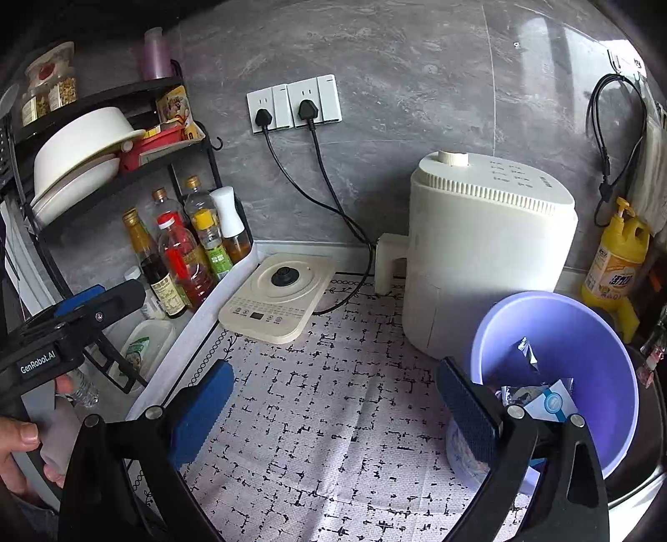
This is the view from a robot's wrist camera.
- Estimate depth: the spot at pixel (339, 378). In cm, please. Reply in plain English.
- Around 35 centimeters.
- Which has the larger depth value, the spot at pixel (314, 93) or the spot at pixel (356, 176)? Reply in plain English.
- I think the spot at pixel (356, 176).
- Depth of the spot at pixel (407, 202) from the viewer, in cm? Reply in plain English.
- Maybe 43 centimeters.
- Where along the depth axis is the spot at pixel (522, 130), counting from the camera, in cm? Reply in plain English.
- Estimated at 27 centimeters.
